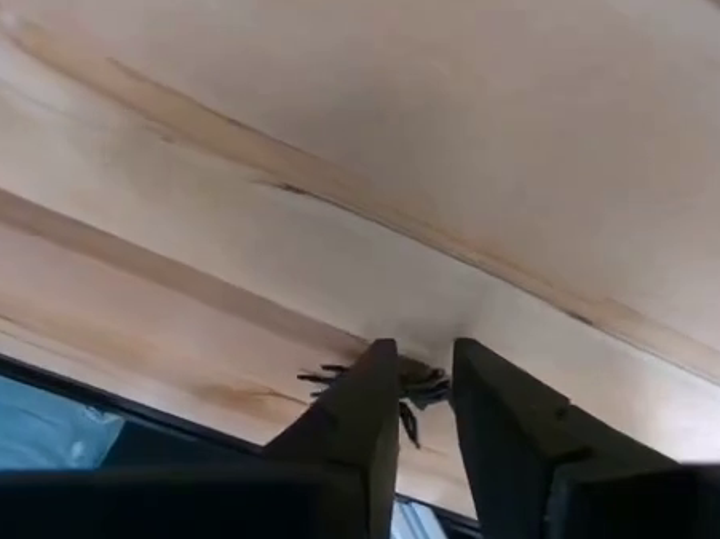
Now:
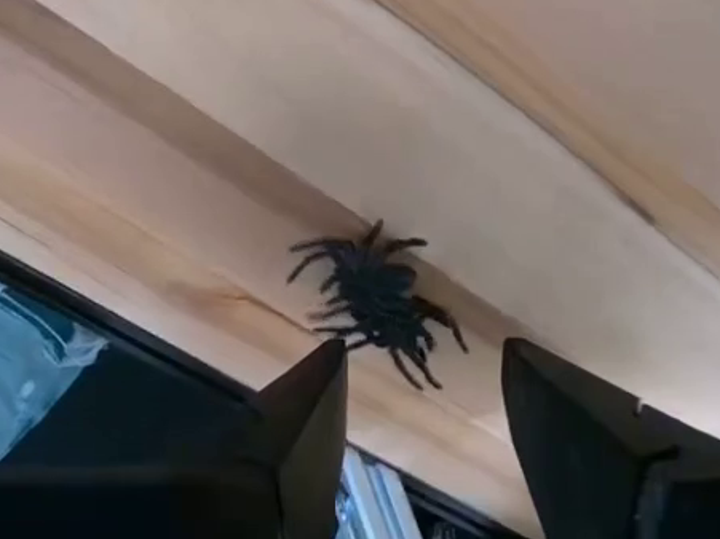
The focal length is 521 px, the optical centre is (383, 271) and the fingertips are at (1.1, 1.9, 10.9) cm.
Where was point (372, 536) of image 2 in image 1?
out of view
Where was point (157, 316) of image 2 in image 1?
[191, 408]
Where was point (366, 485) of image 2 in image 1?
[401, 519]
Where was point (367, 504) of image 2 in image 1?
[403, 533]
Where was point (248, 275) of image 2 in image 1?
[273, 379]
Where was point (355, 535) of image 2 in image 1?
out of view
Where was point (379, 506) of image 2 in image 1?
[413, 533]
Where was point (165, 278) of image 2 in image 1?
[198, 383]
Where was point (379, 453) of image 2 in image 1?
[410, 494]
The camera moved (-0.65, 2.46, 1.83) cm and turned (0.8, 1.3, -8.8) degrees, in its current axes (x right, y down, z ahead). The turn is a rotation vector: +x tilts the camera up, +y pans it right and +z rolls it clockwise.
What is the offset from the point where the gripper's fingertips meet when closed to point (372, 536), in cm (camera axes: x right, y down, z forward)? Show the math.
Same point in image 1: out of view, so can't triangulate
Estimated depth ≈ 17.6 cm
Right of the camera = (x - centre x) * depth / focal length = (372 - 383) * 17.6 / 521 = -0.4 cm
Down from the camera = (y - centre y) * depth / focal length = (536 - 271) * 17.6 / 521 = 9.0 cm
Offset = (right, down, depth) - fingertips = (-0.4, 9.0, 17.6) - (1.1, 1.9, 10.9) = (-1.5, 7.1, 6.7) cm
Is that point where the fingertips would close? no
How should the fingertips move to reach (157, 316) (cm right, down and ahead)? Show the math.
Same point in image 1: (191, 408)
Lens distortion: small
Without the rotation = (191, 408) rotated by (-0.8, -1.3, 8.8) degrees = (157, 385)
Shift in y = 385 - 316 = 69 px
Pixels from centre = 385 - 271 = 114 px
Depth = (focal length * move down - pixels from centre * move ahead) / shift = (521 * 2.46 - 114 * 1.83) / 69 = (1281.66 - 208.62) / 69 = 1073.04 / 69 = 15.6 cm
Right of the camera = (x - centre x) * depth / focal length = (157 - 383) * 15.6 / 521 = -6.8 cm
Down from the camera = (y - centre y) * depth / focal length = (316 - 271) * 15.6 / 521 = 1.3 cm
Offset = (right, down, depth) - fingertips = (-6.8, 1.3, 15.6) - (1.1, 1.9, 10.9) = (-7.9, -0.6, 4.7) cm
Is that point where the fingertips would close? no
